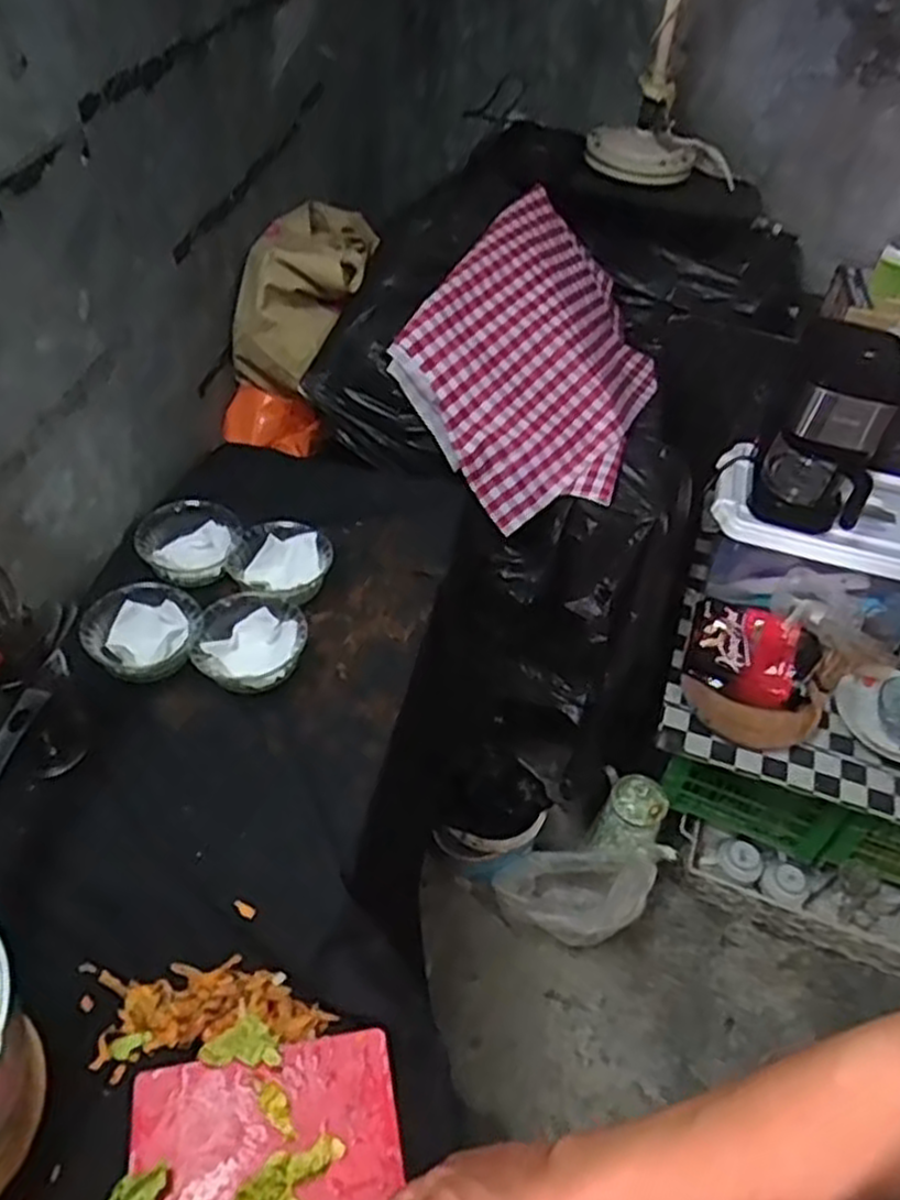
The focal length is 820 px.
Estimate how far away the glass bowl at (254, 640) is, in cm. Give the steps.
Edge pixels: (193, 643), (306, 642)
Physical size ≈ 11.1 cm
Size in the image = √((306 - 193)² + (643 - 642)²) = 113 px
Distance = focal length · physical size / size in the image = 820 · 11.1 / 113 = 80.5 cm
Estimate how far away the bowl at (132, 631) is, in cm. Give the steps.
Edge pixels: (78, 631), (197, 631)
Physical size ≈ 11.8 cm
Size in the image = 197 - 78 = 119 px
Distance = focal length · physical size / size in the image = 820 · 11.8 / 119 = 81.3 cm
